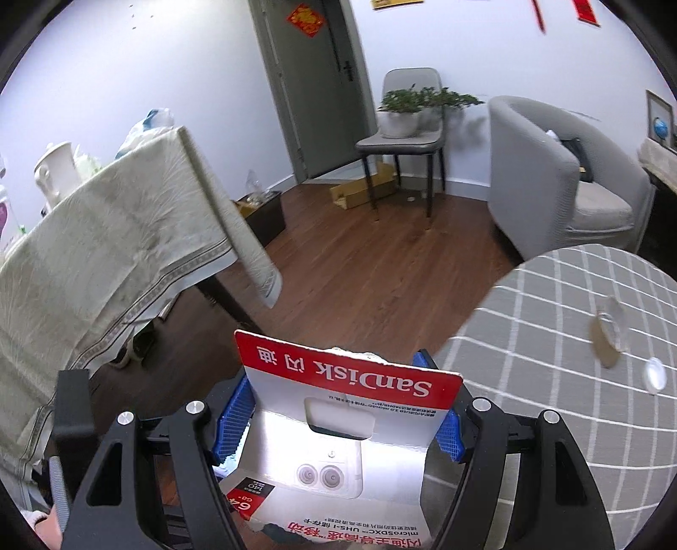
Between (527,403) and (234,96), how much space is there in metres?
2.156

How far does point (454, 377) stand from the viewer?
0.064 metres

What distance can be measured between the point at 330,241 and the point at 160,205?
996mm

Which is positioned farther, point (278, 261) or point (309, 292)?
point (278, 261)

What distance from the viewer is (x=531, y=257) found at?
730mm

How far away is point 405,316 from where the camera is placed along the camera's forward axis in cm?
85.3

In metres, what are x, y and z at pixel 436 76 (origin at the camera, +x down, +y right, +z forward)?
(-1.130, 0.535, 0.988)

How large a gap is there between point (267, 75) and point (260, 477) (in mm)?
2384

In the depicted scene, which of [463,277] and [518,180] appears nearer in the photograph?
[518,180]

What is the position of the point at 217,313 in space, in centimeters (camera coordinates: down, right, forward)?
(12.7, -53.7, 106.6)

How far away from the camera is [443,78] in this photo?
100.5 cm

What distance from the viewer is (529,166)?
607 millimetres

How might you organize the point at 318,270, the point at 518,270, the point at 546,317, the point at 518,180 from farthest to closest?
the point at 318,270 > the point at 518,180 > the point at 518,270 > the point at 546,317

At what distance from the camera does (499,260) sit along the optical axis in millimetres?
955

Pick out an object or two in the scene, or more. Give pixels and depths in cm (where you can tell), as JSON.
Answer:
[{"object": "potted plant", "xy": [406, 127], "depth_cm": 106.5}, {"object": "red-and-white SanDisk card package", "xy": [351, 423], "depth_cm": 8.3}, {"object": "round checked table", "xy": [550, 339], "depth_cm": 14.3}, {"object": "grey armchair", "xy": [559, 178]}, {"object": "cream cloth", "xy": [106, 254]}, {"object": "small clear lid", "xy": [654, 375]}]

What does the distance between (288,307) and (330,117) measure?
6.497 ft

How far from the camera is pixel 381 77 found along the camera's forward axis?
1199mm

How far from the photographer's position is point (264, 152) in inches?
72.62
